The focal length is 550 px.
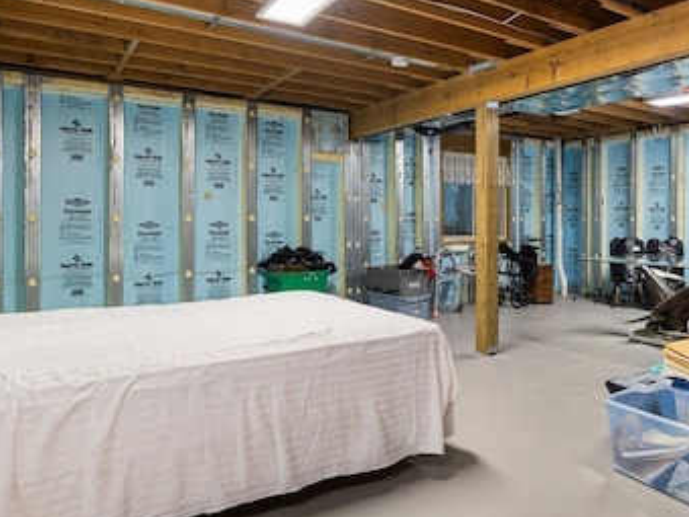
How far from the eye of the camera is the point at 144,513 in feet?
7.61

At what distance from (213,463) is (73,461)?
482 mm

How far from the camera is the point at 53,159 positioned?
6.06 metres

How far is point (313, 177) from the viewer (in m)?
7.15

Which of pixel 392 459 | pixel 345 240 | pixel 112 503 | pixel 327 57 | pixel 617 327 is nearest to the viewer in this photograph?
pixel 112 503

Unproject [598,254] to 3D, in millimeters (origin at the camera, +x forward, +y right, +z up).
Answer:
(8564, 4215, 67)

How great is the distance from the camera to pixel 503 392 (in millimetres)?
4039

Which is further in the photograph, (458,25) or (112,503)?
(458,25)

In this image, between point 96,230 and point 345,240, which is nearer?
point 96,230

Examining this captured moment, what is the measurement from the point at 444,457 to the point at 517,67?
3354 millimetres

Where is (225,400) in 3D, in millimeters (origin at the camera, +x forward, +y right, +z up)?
(2407, -452, -567)

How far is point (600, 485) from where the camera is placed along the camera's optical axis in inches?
101

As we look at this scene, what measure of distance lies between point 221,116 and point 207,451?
497 cm

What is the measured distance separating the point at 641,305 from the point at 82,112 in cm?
733

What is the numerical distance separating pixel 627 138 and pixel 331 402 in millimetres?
7503

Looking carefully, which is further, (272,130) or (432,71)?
(272,130)

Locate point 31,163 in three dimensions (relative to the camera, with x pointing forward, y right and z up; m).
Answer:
(5.95, -2.91, 0.94)

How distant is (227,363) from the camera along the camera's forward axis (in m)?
2.41

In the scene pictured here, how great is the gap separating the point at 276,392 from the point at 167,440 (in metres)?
0.44

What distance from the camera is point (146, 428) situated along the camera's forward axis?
2282 mm

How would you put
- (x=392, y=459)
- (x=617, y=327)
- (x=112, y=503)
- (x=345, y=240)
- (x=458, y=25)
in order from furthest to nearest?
(x=345, y=240)
(x=617, y=327)
(x=458, y=25)
(x=392, y=459)
(x=112, y=503)

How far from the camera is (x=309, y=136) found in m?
7.07

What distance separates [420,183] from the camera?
7.84 metres
